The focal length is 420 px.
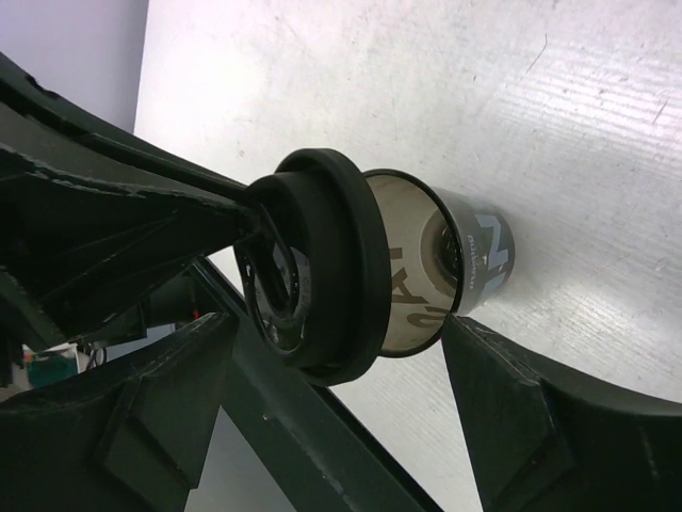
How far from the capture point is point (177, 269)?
152mm

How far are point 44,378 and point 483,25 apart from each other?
66.0 centimetres

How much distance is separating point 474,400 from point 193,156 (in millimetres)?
471

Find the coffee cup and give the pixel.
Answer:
[442,272]

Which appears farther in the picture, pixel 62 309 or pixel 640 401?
pixel 62 309

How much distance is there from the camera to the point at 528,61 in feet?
0.76

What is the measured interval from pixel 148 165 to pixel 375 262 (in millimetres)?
79

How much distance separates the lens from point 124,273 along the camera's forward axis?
0.14 m

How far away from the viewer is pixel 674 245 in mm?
192

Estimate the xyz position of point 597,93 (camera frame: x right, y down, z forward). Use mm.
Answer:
(130, -81, 208)

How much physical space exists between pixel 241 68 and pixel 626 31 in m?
0.34

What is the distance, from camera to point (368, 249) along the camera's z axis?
0.12 m

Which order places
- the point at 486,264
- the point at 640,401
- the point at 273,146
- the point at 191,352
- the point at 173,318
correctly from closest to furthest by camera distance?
the point at 640,401, the point at 191,352, the point at 486,264, the point at 273,146, the point at 173,318

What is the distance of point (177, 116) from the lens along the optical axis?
20.87 inches

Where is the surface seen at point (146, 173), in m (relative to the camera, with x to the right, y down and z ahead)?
(-0.059, -0.025, 0.128)

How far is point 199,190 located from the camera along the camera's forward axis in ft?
0.47

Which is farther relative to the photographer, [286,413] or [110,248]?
[286,413]

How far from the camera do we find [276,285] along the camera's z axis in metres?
0.16
